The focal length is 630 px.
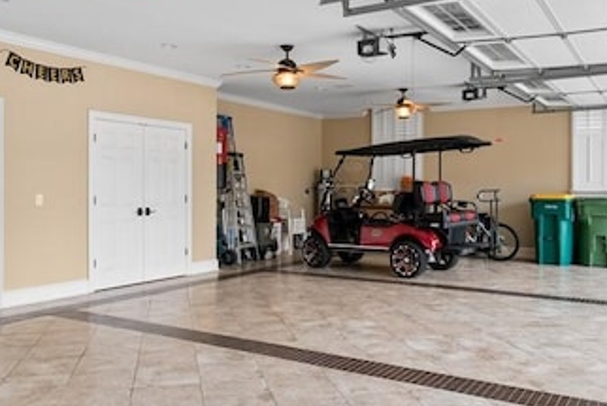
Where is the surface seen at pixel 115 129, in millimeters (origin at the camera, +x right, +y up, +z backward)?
(-2404, 933, -8138)

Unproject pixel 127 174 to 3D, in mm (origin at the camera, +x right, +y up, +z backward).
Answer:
(-2314, 361, -8302)

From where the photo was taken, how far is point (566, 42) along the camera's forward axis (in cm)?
588

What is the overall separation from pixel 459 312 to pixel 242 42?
3.82 meters

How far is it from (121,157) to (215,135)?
1924mm

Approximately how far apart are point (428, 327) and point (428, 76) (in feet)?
14.9

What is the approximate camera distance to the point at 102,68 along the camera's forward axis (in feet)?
26.2

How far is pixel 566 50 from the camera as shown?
20.3ft

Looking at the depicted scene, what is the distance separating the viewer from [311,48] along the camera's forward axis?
7459 mm

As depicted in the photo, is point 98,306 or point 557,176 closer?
point 98,306

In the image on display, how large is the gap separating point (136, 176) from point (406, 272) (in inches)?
154

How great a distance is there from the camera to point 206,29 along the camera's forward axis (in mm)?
6663

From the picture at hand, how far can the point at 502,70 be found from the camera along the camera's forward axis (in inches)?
295

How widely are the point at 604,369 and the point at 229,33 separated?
484 centimetres

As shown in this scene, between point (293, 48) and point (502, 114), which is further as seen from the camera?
point (502, 114)

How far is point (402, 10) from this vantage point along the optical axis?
15.9 ft

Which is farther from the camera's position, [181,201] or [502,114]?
[502,114]

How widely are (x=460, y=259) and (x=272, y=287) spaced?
4508 millimetres

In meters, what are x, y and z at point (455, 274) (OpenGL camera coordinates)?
(2.24, -1.06, -9.14)

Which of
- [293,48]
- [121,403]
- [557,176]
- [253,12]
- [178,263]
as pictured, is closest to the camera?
[121,403]

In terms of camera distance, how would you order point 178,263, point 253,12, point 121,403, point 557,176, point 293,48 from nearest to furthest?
1. point 121,403
2. point 253,12
3. point 293,48
4. point 178,263
5. point 557,176

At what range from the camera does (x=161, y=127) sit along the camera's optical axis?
8.75m

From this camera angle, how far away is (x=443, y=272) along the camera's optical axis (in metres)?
9.30
